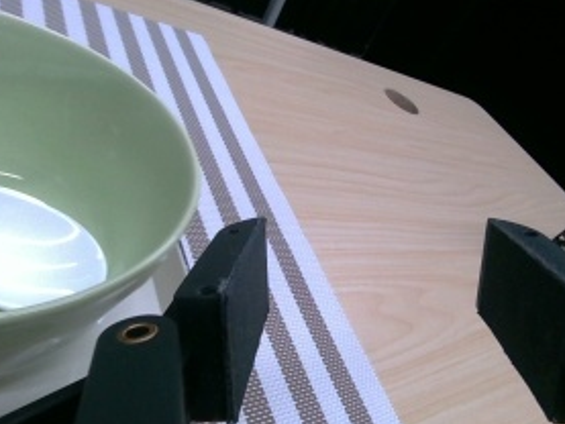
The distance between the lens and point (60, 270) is 15 cm.
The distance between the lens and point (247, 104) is 34 cm.
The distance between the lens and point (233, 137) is 30 cm.
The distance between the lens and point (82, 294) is 10 cm.
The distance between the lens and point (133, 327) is 7 cm.
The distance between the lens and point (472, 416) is 22 cm.
